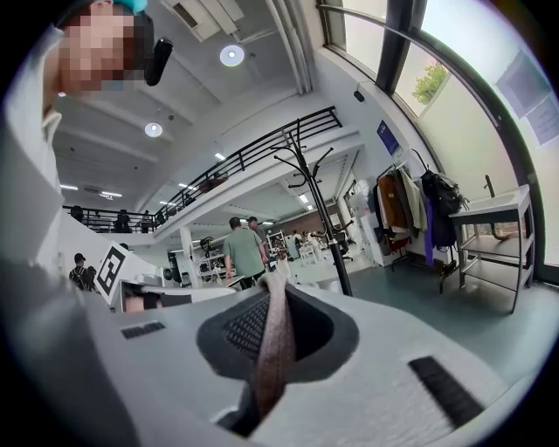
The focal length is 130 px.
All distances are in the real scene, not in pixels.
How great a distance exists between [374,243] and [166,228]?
20.298 ft

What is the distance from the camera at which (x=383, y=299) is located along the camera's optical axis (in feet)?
4.02

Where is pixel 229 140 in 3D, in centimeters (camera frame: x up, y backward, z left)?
(239.6, -356.2, 160.1)

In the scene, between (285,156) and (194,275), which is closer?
(285,156)

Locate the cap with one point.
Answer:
[272,349]

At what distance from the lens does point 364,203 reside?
7.644ft

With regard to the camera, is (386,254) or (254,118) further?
(254,118)

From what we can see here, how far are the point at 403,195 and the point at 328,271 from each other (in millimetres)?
3036

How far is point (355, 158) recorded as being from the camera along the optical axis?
2828mm

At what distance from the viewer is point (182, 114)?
3174 mm

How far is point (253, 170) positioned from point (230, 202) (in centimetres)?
102.8

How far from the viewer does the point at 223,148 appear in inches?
143.81

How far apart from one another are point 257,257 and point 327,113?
354.0 centimetres

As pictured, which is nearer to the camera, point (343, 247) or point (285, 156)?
point (285, 156)

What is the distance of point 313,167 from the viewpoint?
2.67m

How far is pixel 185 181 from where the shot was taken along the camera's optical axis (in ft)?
15.60

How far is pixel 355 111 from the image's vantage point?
182.6cm

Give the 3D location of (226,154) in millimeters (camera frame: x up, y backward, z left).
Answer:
(1932, -3591, 1650)
